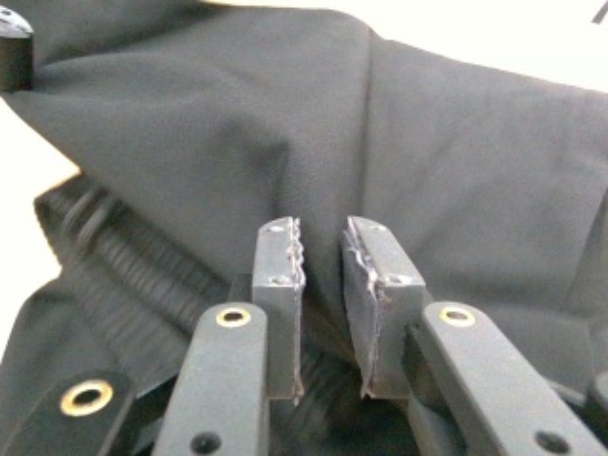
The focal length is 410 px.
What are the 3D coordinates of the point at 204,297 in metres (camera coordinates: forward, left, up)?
(0.167, 0.041, -0.028)

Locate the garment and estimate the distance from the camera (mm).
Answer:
(474,162), 199 mm

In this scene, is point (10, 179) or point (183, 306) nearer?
point (183, 306)

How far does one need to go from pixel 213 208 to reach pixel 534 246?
13.7 cm

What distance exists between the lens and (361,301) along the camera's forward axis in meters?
0.09

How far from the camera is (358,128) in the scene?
193 millimetres

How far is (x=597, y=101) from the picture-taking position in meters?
0.22

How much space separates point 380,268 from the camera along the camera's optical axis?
0.262ft

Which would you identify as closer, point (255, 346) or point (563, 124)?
point (255, 346)

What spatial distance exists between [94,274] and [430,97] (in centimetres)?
18.8

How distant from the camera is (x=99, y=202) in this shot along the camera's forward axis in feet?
0.64

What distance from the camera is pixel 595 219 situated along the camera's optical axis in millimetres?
188

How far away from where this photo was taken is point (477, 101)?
220 mm

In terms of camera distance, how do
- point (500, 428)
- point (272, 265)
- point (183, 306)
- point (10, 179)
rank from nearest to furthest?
1. point (500, 428)
2. point (272, 265)
3. point (183, 306)
4. point (10, 179)

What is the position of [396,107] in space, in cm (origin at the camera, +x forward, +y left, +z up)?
(21.3, -4.7, 6.2)

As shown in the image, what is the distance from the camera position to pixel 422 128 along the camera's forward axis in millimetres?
207

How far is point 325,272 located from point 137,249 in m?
0.10

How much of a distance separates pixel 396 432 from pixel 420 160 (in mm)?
118
